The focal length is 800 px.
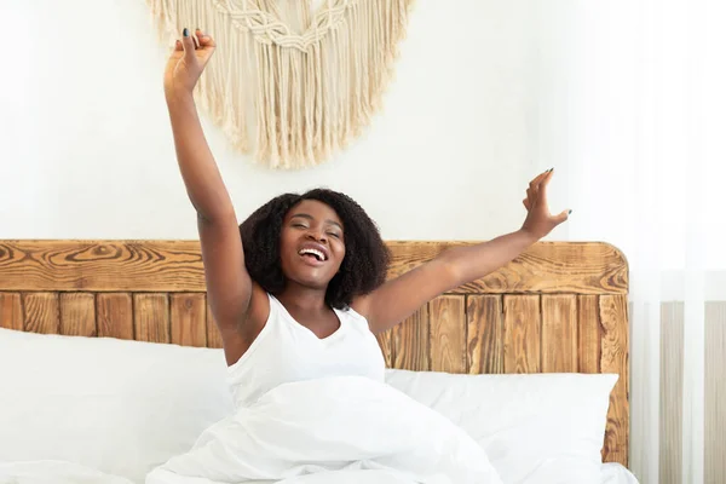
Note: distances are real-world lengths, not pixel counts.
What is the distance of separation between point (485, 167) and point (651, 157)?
1.25 ft

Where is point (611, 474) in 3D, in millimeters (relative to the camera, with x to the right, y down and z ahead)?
(503, 472, 1623)

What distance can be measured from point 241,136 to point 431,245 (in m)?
0.53

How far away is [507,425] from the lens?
61.4 inches

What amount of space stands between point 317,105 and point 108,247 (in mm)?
587

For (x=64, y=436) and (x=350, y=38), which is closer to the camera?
(x=64, y=436)

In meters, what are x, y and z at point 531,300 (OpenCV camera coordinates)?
(0.38, 0.13, 1.80)

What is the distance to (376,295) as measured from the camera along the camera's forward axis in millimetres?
1519

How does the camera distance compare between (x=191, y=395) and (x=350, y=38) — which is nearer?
(x=191, y=395)

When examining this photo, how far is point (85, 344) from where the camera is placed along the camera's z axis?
170cm

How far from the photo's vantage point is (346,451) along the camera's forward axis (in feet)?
3.79

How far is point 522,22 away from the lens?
1916mm

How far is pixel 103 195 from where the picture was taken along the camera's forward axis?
195cm

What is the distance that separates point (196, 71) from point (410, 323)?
90 cm

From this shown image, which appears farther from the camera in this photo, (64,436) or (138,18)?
(138,18)

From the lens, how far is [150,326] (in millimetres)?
1810

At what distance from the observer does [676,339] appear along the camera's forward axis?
174 centimetres

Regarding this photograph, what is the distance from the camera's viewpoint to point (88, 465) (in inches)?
58.0

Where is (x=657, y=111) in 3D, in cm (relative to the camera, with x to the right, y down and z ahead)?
(64, -28, 173)

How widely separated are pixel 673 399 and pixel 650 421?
2.8 inches

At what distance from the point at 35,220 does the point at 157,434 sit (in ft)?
2.42
